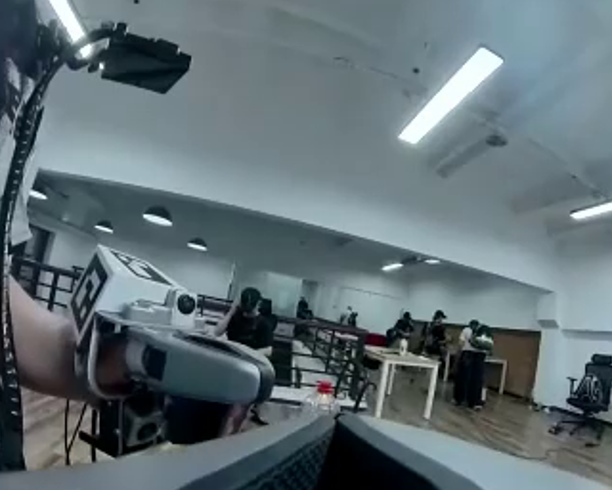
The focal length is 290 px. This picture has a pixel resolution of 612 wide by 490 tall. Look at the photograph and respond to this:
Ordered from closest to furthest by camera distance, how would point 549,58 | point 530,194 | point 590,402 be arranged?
1. point 549,58
2. point 590,402
3. point 530,194

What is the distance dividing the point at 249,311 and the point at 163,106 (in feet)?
10.636

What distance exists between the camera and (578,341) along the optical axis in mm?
3595

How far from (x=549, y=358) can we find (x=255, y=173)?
6.174m

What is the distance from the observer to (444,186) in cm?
436.9

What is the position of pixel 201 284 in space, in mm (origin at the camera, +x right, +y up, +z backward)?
(-1930, -696, -5188)

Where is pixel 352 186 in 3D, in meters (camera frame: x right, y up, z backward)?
(0.688, 0.881, -4.254)

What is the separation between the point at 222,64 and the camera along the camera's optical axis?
3.369 metres

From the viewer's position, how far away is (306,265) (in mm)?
5282

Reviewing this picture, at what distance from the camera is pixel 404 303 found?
530.2 centimetres

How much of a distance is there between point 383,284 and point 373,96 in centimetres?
332.9

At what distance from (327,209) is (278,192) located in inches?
29.84

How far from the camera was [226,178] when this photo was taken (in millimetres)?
4093

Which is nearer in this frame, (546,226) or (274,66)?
(274,66)

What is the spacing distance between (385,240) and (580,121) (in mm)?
3011

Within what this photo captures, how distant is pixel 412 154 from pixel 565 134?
2181mm

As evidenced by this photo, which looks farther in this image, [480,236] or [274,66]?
[480,236]

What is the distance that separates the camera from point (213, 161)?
4.077 meters

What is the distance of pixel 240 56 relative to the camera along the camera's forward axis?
3204mm

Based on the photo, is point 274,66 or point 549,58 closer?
point 549,58

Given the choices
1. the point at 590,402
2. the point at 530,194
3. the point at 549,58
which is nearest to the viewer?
the point at 549,58

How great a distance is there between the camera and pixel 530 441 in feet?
8.287

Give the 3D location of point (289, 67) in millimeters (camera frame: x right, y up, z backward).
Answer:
(-228, 2118, -3236)
